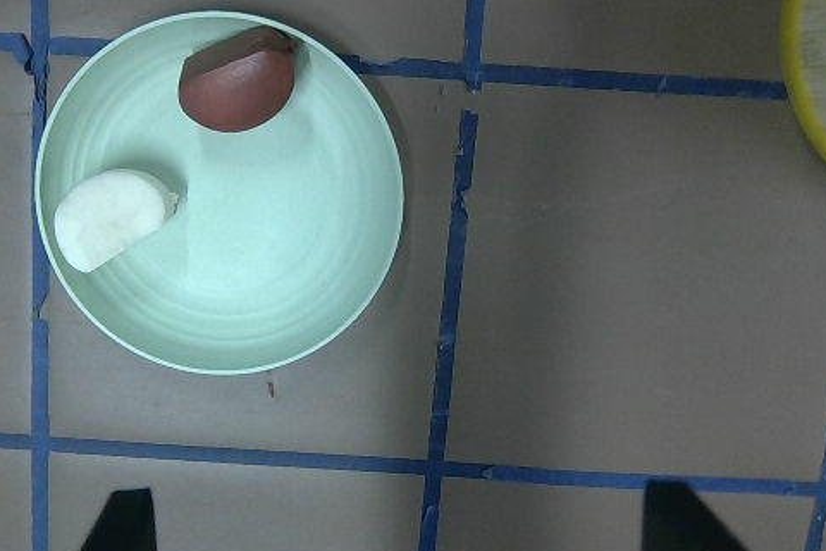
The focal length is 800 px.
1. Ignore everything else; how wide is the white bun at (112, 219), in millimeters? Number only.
41
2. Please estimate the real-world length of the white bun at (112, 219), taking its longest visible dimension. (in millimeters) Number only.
62
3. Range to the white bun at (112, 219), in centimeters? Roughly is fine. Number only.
41
